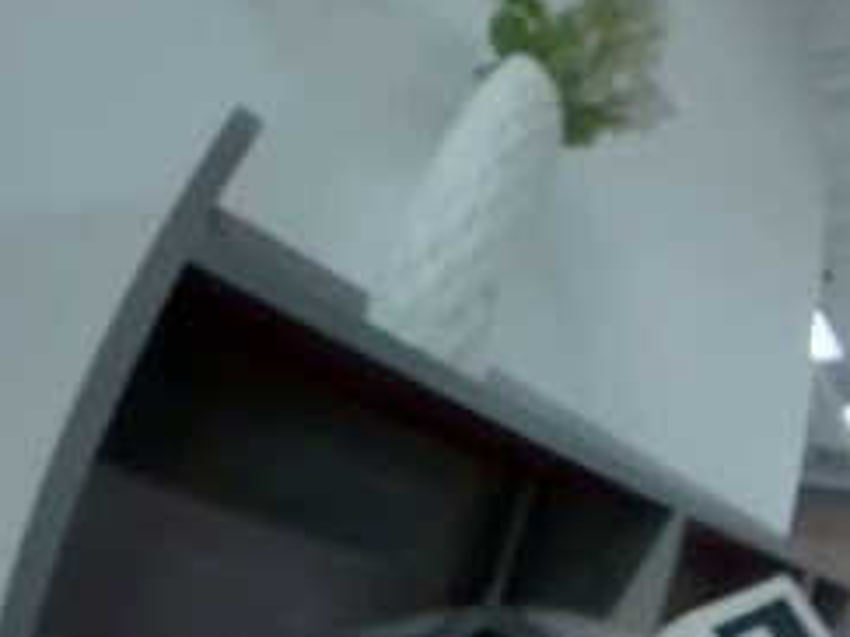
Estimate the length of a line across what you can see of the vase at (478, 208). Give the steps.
Real size ~ 5.9 cm
Endpoints: (414, 186), (527, 225)
Size in pixels = sqrt((527 - 414)**2 + (225 - 186)**2) = 120 px
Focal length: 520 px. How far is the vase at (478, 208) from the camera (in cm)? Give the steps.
Depth = focal length * real size / size in pixels = 520 * 5.9 / 120 = 25.6 cm
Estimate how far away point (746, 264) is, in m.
0.705
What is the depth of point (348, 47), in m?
0.333
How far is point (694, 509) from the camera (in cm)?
32.8
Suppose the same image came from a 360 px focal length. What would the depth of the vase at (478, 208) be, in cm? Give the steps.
Depth = focal length * real size / size in pixels = 360 * 5.9 / 120 = 17.7 cm
